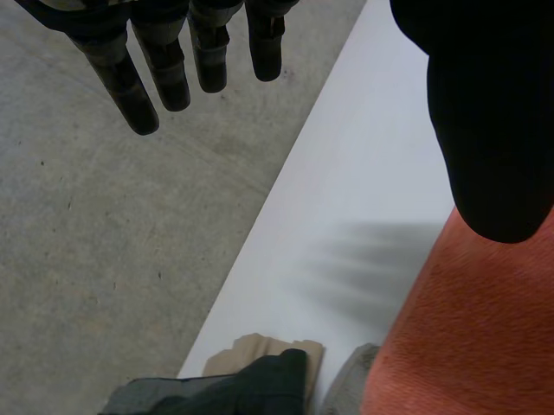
Q1. What's the depth to the spot at (34, 73)? I need it in cm. Roughly is fine.
A1. roughly 47 cm

Q2. Give the depth of the spot at (72, 342) relative to the camera. I need it in cm. Roughly is fine.
A2. roughly 48 cm

Q3. the spot at (421, 71) vs the spot at (43, 182), which is further away
A3. the spot at (43, 182)

Q4. Looking at this photo, what's the depth of the spot at (260, 220)? I need it in cm. Roughly is fine.
A4. roughly 57 cm

Q5. At what distance from the camera does the spot at (69, 83) appear? I need it in cm. Roughly is fine.
A5. roughly 48 cm

